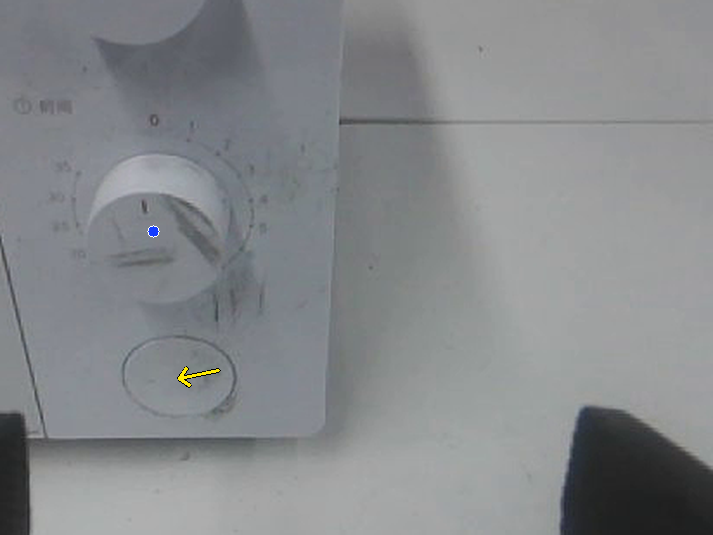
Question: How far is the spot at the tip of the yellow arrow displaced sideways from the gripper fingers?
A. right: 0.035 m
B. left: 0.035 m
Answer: B. left: 0.035 m

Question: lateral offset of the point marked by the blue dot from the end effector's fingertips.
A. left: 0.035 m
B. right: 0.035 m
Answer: A. left: 0.035 m

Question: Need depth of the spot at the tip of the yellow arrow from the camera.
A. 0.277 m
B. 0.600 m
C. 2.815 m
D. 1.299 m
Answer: A. 0.277 m

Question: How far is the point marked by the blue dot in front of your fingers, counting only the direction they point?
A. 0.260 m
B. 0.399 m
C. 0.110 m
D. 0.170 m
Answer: C. 0.110 m

